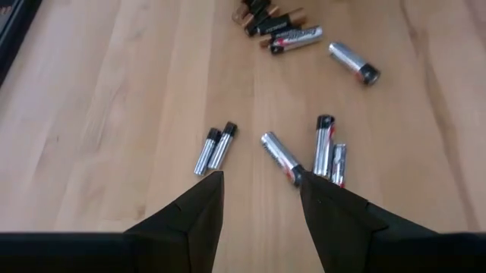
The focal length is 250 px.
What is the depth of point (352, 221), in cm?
6.6
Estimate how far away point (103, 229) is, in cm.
21.3
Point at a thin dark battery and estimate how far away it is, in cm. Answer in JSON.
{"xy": [367, 73], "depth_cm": 19.7}
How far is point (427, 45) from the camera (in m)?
0.205
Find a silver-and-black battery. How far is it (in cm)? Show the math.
Position in the image: (213, 137)
Edge pixels: (197, 174), (217, 128)
Span in the image = √((217 - 197)² + (174 - 128)²) = 50 px
True span ≈ 4.2 cm
Depth = focal length × true span / span in the image = 250 × 4.2 / 50 = 21.0 cm
